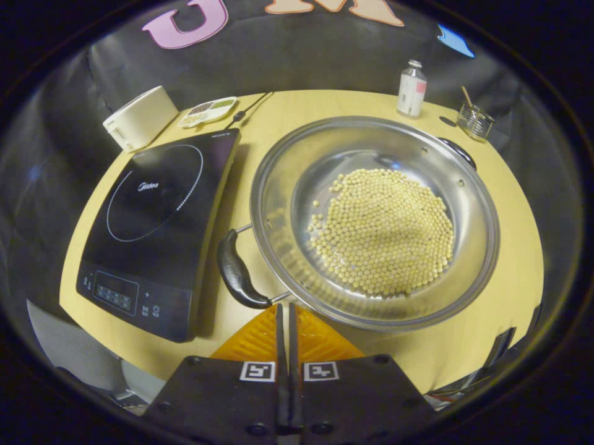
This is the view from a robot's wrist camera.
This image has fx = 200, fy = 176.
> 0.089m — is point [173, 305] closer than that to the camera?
no
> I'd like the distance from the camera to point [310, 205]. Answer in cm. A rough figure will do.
24cm
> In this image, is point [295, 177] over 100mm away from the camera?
yes
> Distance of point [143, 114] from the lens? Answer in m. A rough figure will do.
0.33m
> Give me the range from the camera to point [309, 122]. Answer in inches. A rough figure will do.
15in
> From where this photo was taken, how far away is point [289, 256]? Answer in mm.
185mm
